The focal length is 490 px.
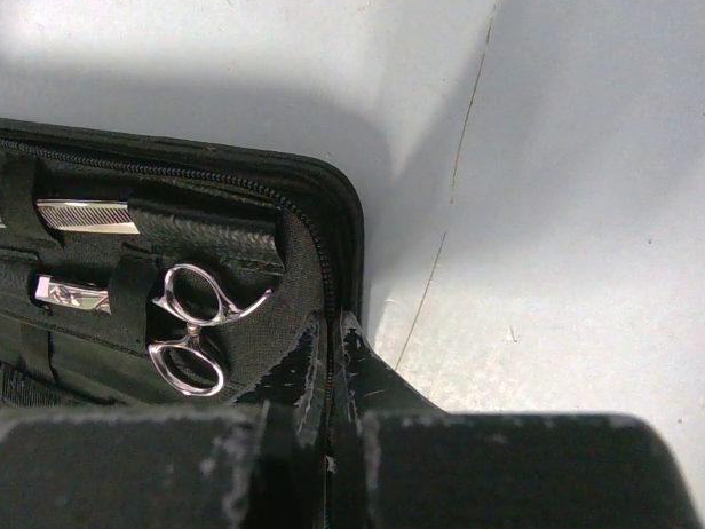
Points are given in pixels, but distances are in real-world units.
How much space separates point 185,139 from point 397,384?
0.111 meters

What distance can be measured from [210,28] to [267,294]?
3.19 inches

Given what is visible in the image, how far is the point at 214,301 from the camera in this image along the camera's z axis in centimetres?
16.6

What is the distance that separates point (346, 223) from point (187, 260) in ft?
0.189

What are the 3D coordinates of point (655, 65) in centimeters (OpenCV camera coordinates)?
(6.5, -4.3, 10.8)

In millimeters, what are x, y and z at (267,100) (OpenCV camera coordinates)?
(-25, -48, 142)

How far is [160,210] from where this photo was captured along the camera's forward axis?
0.154 meters

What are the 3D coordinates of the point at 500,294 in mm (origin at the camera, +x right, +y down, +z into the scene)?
(42, 9, 140)

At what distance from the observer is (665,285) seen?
12.4 cm

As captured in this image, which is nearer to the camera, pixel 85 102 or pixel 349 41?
pixel 349 41

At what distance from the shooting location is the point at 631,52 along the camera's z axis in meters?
0.108

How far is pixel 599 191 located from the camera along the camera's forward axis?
12.1 cm

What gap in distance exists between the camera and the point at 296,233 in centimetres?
14.4

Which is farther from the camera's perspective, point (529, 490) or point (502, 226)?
point (502, 226)

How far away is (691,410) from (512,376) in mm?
46

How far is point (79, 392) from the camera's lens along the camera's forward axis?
22.0 cm

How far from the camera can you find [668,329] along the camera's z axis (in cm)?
12.8

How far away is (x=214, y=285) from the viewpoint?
160 mm

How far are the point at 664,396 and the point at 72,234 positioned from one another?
0.658 feet

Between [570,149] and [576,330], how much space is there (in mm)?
49

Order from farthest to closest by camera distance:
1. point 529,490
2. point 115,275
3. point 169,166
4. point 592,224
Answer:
1. point 115,275
2. point 169,166
3. point 592,224
4. point 529,490

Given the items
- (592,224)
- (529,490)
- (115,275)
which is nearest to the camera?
(529,490)

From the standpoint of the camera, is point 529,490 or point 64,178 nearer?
point 529,490
